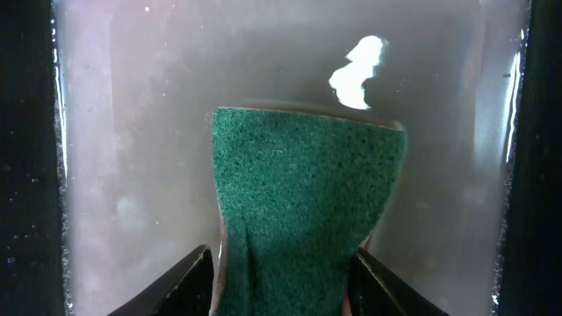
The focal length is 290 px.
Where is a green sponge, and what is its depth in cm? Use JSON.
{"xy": [307, 166], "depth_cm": 8.1}
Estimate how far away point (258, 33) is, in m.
0.103
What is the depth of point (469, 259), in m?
0.101
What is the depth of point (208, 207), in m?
0.113
